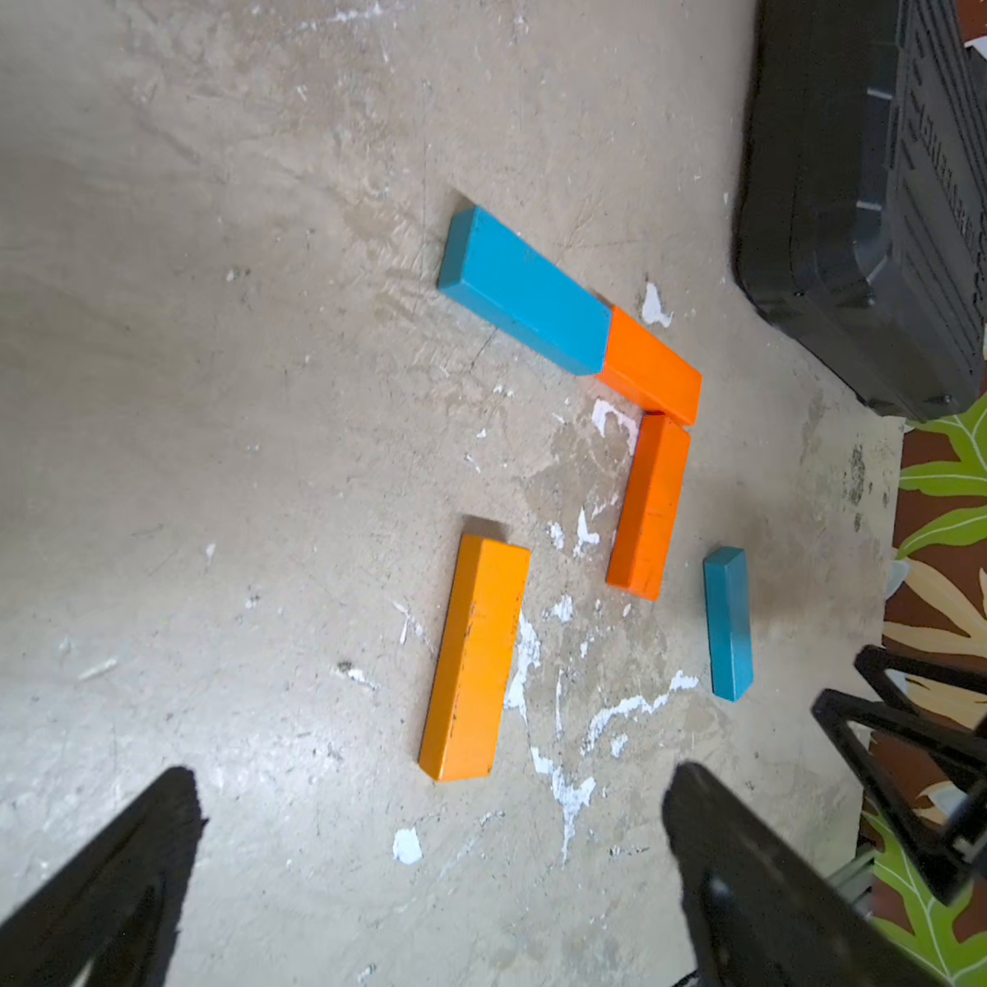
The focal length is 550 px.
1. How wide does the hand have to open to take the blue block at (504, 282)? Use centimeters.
3.3 cm
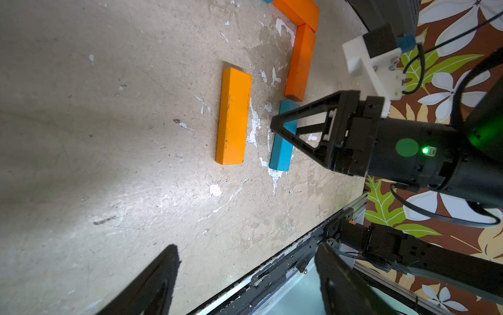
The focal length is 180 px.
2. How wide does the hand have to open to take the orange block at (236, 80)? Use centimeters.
3.0 cm
